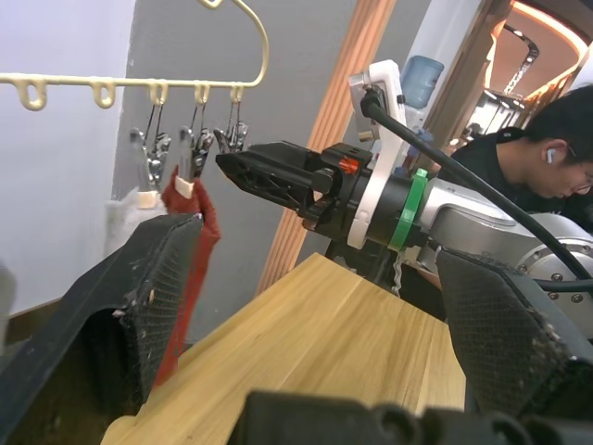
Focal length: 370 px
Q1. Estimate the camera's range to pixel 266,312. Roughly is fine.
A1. about 0.49 meters

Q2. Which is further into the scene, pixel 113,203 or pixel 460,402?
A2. pixel 460,402

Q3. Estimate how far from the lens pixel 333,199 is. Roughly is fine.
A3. about 0.24 meters

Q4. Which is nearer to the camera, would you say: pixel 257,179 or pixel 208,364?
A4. pixel 257,179

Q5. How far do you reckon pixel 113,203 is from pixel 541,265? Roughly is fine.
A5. about 0.25 meters

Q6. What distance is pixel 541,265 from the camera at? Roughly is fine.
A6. about 0.21 meters

